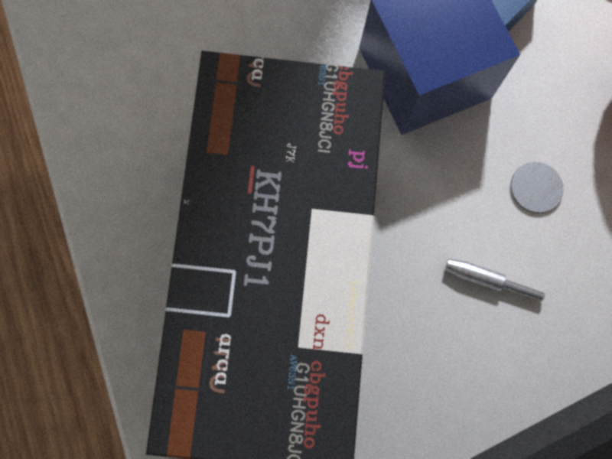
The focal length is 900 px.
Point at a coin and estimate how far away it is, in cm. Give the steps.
Pixel: (536, 187)
Edges: (510, 187), (563, 187)
Size in pixels = 563 - 510 = 53 px
Physical size ≈ 2.3 cm
Depth = focal length · physical size / size in pixels = 900 · 2.3 / 53 = 39.1 cm
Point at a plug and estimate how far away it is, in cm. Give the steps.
Pixel: (489, 278)
Edges: (446, 264), (544, 296)
Size in pixels = √((544 - 446)² + (296 - 264)²) = 103 px
Physical size ≈ 4.2 cm
Depth = focal length · physical size / size in pixels = 900 · 4.2 / 103 = 36.7 cm
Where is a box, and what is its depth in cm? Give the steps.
Pixel: (270, 263)
Edges: (174, 252), (368, 274)
Size in pixels = √((368 - 174)² + (274 - 252)²) = 195 px
Physical size ≈ 6.4 cm
Depth = focal length · physical size / size in pixels = 900 · 6.4 / 195 = 29.5 cm
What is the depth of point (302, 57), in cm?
39.6
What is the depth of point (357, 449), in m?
0.356
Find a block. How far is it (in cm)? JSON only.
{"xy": [436, 56], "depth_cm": 35.1}
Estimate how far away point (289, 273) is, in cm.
29.3
